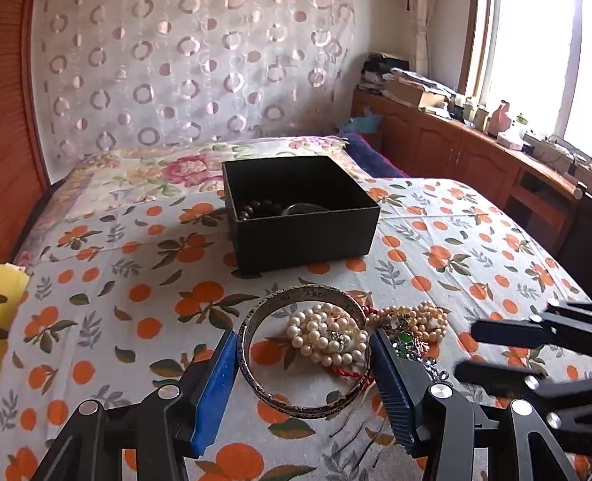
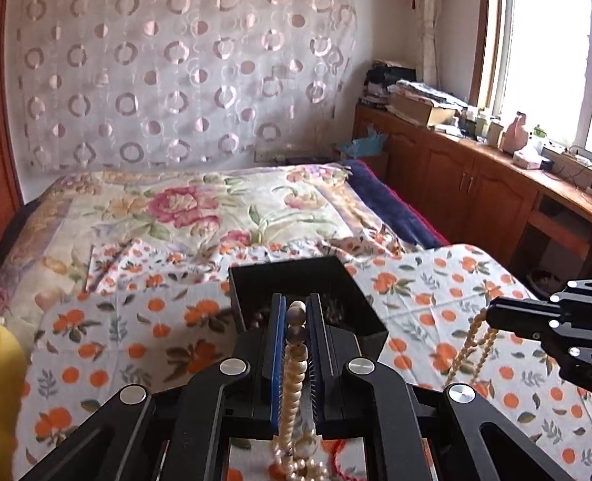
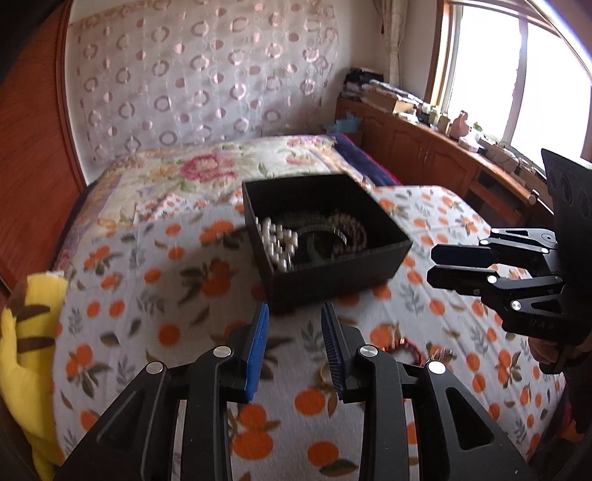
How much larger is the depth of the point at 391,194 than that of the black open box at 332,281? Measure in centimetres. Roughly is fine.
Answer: 17 centimetres.
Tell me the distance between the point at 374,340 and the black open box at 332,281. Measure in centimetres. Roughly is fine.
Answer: 6 centimetres.
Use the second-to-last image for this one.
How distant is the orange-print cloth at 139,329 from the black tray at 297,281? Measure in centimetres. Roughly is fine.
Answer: 19 centimetres.
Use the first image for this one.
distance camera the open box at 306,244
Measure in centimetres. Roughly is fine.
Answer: 25 centimetres.
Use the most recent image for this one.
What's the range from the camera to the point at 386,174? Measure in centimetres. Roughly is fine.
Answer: 102 centimetres.
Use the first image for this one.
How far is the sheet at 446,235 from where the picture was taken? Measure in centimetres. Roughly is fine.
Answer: 33 centimetres.
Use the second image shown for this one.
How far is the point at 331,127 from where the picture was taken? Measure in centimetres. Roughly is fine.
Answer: 223 centimetres.
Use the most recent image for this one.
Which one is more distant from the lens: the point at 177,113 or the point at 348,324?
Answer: The point at 177,113.
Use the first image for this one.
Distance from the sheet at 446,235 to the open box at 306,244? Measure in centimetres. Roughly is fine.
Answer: 20 centimetres.
